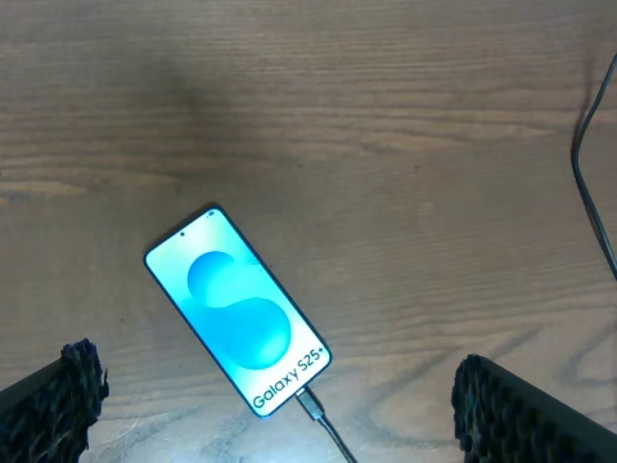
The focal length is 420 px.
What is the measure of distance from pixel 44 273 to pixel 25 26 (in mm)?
219

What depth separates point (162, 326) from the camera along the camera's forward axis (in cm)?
31.5

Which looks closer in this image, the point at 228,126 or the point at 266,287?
the point at 266,287

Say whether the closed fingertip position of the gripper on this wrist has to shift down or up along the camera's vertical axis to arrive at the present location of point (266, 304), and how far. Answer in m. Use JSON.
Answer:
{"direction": "down", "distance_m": 0.023}

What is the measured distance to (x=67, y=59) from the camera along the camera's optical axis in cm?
34.5

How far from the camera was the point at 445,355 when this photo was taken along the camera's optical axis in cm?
35.9

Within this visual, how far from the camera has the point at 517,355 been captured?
37.3 centimetres

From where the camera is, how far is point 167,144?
0.347 m

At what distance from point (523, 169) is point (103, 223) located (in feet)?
1.270

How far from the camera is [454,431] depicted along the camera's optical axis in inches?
13.64

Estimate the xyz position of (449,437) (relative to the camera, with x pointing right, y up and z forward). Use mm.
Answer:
(113, -167, 345)

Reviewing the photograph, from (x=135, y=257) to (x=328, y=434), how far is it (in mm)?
204

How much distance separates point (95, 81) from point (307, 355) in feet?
0.955

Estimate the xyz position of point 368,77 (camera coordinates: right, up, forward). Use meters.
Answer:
(0.056, 0.147, 0.404)

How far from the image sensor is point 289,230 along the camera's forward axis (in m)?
0.354

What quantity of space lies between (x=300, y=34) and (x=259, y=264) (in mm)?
228

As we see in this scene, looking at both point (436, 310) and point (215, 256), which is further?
point (436, 310)

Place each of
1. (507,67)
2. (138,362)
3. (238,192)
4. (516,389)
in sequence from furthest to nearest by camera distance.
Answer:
(507,67) > (238,192) > (138,362) > (516,389)

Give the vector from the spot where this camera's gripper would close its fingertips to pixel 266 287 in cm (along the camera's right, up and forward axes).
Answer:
(-2.6, -1.0, 23.3)

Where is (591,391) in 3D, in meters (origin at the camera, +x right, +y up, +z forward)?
(0.247, -0.140, 0.380)

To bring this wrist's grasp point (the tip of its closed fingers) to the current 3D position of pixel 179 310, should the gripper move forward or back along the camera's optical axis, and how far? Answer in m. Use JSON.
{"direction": "forward", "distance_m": 0.221}

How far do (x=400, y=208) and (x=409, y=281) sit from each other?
2.53 inches

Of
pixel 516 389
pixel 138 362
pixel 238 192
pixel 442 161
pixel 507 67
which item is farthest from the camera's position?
pixel 507 67

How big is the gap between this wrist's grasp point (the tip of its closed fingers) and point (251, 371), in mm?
234

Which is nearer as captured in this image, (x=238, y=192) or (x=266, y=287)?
(x=266, y=287)

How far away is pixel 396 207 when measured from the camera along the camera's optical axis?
380 millimetres

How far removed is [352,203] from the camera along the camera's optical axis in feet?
1.219
